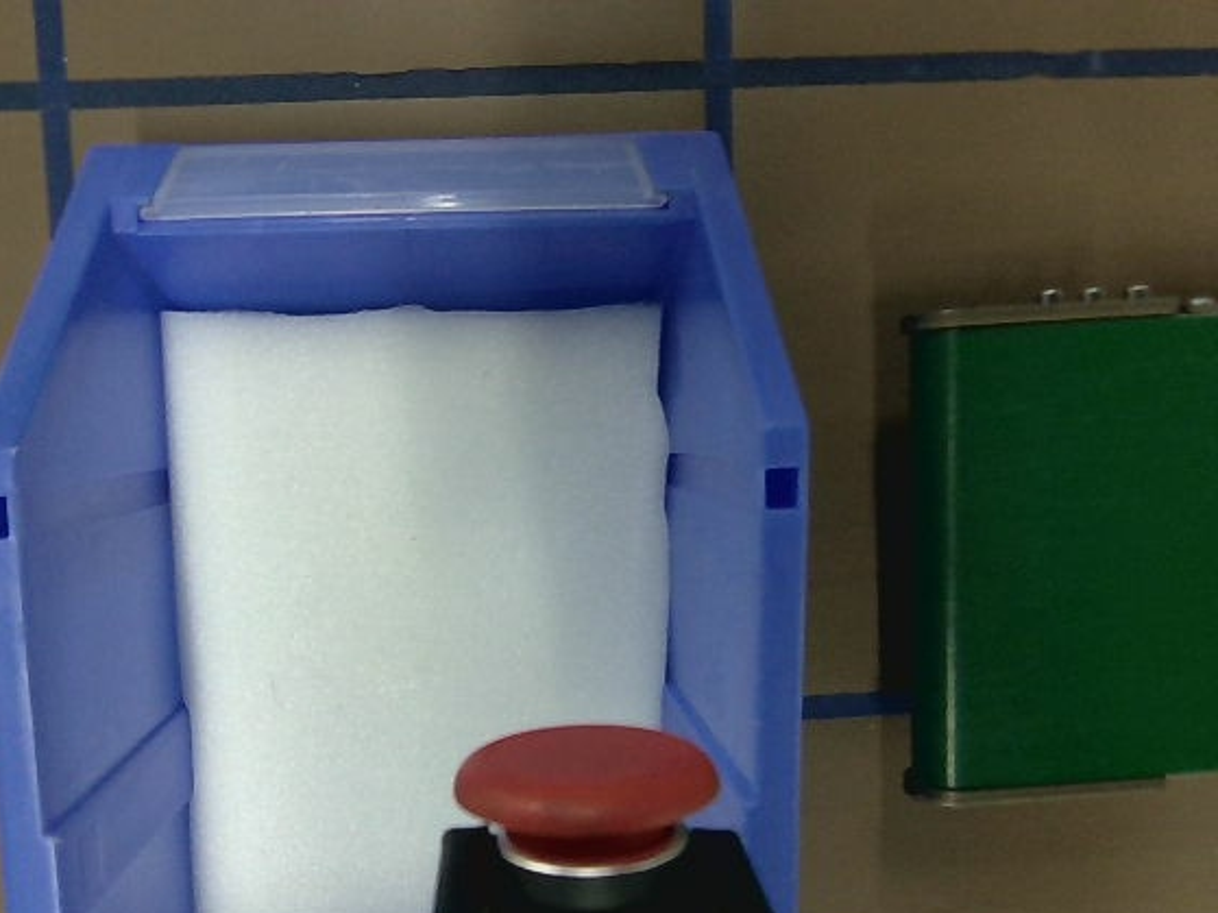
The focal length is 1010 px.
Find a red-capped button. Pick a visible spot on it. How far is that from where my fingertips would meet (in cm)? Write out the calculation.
Where the fingertips would meet: pixel (604, 889), depth ≈ 16.0 cm
Red-capped button: pixel (587, 796), depth ≈ 13.4 cm
Ahead = object depth − fingertip depth = 13.4 − 16.0 = -2.6 cm
Right of the fingertips ≈ -0.4 cm
Down from the fingertips ≈ -2.2 cm
Total distance = √(ahead² + right² + down²) = √((-2.6)² + (-0.4)² + (-2.2)²) = 3.4 cm
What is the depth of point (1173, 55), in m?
0.378
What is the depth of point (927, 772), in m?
0.337
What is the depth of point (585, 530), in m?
0.354
